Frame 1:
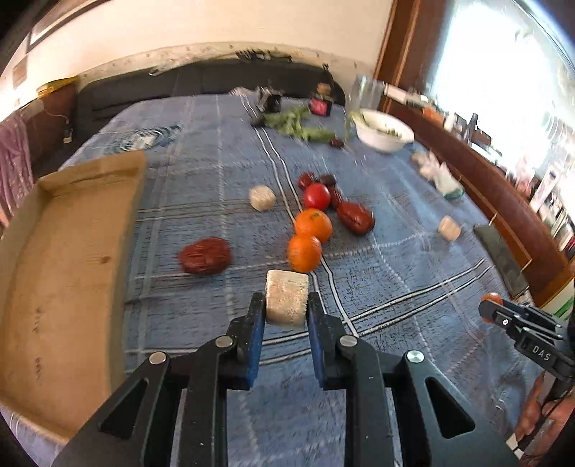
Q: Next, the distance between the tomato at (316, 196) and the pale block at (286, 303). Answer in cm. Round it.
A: roughly 16 cm
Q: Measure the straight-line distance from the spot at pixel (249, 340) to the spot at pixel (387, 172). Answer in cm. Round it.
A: roughly 37 cm
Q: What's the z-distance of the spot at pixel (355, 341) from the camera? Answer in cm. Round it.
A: roughly 8 cm
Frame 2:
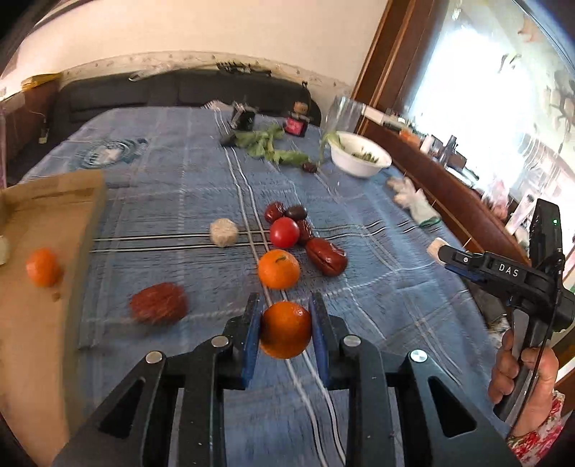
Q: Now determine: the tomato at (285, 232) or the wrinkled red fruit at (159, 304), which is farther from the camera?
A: the tomato
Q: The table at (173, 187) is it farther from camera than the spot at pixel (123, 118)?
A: nope
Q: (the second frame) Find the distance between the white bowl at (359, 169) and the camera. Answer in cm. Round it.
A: roughly 41 cm
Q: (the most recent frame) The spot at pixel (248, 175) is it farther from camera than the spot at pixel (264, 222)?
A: yep
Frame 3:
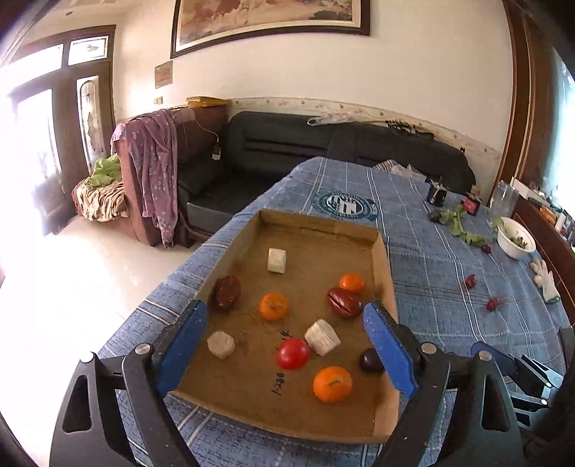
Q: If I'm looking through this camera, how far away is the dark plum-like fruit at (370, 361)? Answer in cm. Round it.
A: roughly 18 cm
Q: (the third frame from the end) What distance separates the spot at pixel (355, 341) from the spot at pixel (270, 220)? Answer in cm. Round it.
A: roughly 16 cm
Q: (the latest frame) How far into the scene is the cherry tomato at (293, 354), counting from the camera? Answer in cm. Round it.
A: roughly 18 cm
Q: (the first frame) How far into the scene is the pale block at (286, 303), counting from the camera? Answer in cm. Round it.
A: roughly 10 cm
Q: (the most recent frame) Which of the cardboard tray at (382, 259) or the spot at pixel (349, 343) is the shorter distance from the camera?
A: the spot at pixel (349, 343)
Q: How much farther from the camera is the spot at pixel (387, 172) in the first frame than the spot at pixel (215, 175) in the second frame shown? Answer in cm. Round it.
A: 6 cm
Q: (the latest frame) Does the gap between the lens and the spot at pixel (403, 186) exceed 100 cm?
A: nope
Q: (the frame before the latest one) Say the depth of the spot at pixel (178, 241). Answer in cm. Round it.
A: roughly 19 cm
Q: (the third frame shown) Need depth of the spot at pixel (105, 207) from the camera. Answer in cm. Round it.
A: roughly 136 cm
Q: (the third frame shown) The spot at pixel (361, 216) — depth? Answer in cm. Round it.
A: roughly 44 cm
